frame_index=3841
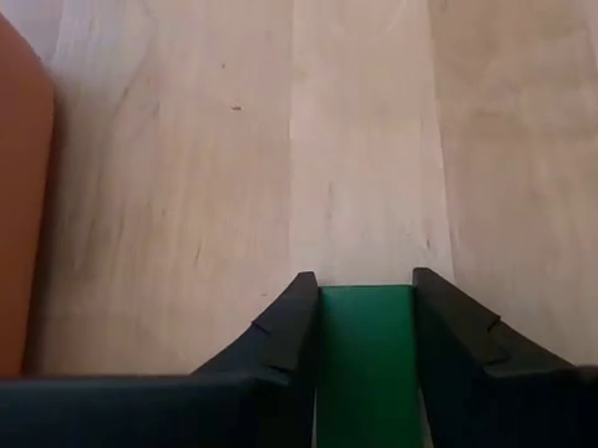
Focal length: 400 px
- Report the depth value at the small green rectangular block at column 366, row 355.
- Approximately 9cm.
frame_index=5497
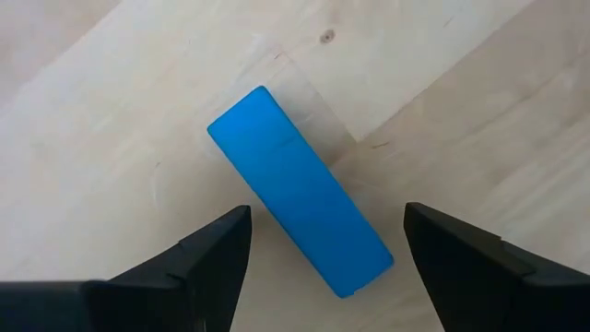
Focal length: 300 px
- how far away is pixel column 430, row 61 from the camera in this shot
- Its depth is about 11cm.
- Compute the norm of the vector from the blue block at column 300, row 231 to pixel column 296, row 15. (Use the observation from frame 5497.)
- 8cm or so.
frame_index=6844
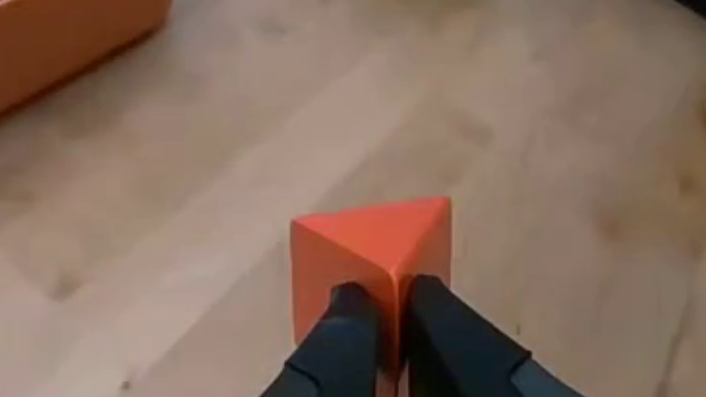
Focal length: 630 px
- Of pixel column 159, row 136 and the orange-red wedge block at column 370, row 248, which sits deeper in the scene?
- Pixel column 159, row 136 is farther.
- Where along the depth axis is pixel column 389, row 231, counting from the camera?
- It's roughly 11cm from the lens.
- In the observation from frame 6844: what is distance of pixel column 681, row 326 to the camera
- I'd say 34cm.
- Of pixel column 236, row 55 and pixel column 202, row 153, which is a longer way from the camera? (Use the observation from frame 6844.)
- The farther one is pixel column 236, row 55.
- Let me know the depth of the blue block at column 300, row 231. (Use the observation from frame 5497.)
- Approximately 10cm.
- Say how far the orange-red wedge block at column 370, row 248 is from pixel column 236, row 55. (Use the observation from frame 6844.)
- About 29cm, straight-line.
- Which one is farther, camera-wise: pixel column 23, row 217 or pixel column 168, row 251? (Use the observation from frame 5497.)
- Pixel column 23, row 217 is the more distant one.
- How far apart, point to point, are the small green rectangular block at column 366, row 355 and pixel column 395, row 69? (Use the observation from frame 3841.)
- I get 9cm.
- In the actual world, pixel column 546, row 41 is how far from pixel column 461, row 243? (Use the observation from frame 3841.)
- That's roughly 7cm.
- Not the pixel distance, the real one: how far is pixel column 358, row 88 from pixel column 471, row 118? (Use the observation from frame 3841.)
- Looks like 4cm.
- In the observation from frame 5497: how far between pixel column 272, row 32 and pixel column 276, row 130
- Roughly 4cm in a straight line.
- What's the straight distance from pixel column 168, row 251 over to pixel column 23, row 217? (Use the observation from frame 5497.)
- Approximately 8cm.
